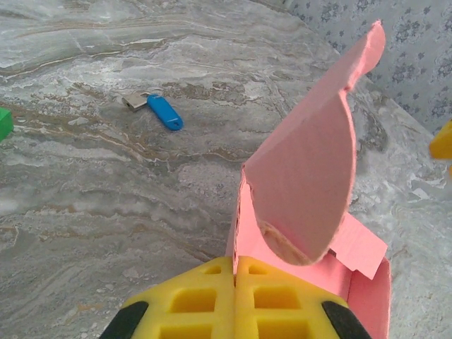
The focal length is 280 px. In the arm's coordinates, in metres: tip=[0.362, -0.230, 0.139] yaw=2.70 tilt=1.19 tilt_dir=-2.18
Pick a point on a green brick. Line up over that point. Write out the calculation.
Green brick: at (7, 126)
Where the gripper would land: (233, 274)
Error right in the image: about -0.143 m
Error up in the image: about 0.126 m
Image right, in the arm's axes = (cos(yaw), sin(yaw)) = (cos(2.70), sin(2.70)) = (-0.904, 0.427)
Image up, in the arm's axes = (-sin(yaw), cos(yaw)) = (-0.427, -0.904)
Move = error right * image right + error up * image up = -0.143 * (-0.904, 0.427) + 0.126 * (-0.427, -0.904) = (0.075, -0.175) m
New position = tip + move = (0.362, -0.230) + (0.075, -0.175) = (0.437, -0.405) m
Length of the move = sqrt(0.075^2 + (-0.175)^2) = 0.190 m
Lined up before the move (within 0.02 m)? 0.190 >= 0.02, so no
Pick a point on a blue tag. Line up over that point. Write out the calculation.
Blue tag: at (157, 104)
Where the gripper would land: (233, 274)
Error right in the image: about -0.041 m
Error up in the image: about 0.206 m
Image right, in the arm's axes = (cos(yaw), sin(yaw)) = (cos(2.70), sin(2.70)) = (-0.904, 0.427)
Image up, in the arm's axes = (-sin(yaw), cos(yaw)) = (-0.427, -0.904)
Move = error right * image right + error up * image up = -0.041 * (-0.904, 0.427) + 0.206 * (-0.427, -0.904) = (-0.051, -0.204) m
New position = tip + move = (0.362, -0.230) + (-0.051, -0.204) = (0.311, -0.434) m
Length of the move = sqrt((-0.051)^2 + (-0.204)^2) = 0.210 m
Lined up before the move (within 0.02 m)? 0.210 >= 0.02, so no
